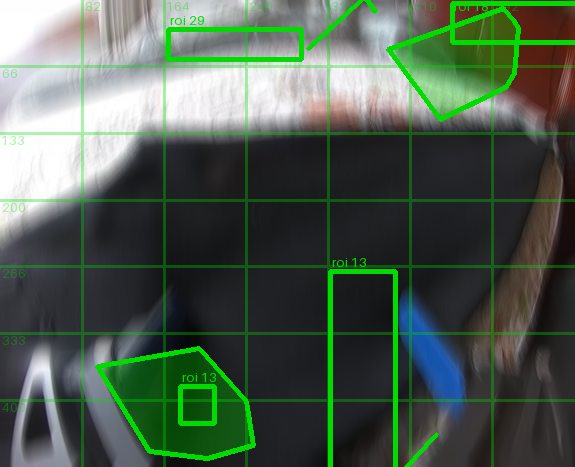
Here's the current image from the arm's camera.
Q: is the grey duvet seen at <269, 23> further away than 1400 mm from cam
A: No
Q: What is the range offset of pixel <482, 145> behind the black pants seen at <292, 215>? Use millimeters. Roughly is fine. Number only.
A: 75
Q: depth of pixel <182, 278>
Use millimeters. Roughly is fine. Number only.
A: 117
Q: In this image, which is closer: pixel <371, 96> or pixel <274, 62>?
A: pixel <371, 96>
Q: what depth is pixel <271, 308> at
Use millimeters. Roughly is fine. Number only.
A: 109
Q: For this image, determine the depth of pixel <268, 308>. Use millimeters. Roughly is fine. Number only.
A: 109
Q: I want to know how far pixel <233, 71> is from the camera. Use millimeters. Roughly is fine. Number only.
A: 497
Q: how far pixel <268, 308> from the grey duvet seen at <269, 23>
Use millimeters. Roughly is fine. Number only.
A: 898
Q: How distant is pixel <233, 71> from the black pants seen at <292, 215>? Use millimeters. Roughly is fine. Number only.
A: 517
